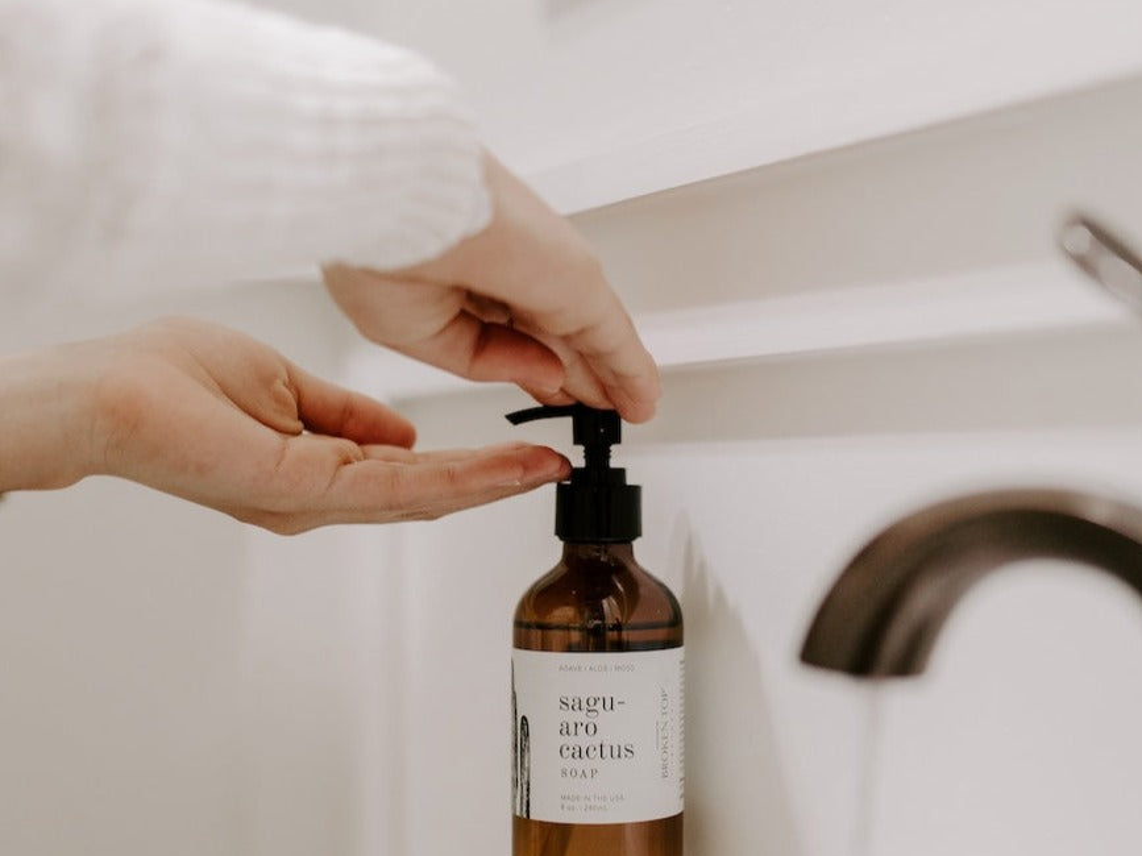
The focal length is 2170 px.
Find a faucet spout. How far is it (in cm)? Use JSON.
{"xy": [984, 541], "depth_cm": 56.2}
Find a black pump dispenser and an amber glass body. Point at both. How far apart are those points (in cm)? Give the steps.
Black pump dispenser: pixel (593, 480), depth ~ 75.9 cm
Amber glass body: pixel (598, 624), depth ~ 75.6 cm
Offset across the image ~ 5.1 cm
Depth offset = 75.9 - 75.6 = 0.3 cm
Distance = sqrt(offset across the image**2 + depth offset**2) = sqrt(5.1**2 + 0.3**2) = 5.1 cm
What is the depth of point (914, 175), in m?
0.699
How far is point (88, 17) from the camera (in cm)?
54.4
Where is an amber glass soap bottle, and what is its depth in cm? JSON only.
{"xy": [599, 701], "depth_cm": 74.9}
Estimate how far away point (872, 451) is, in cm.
71.6
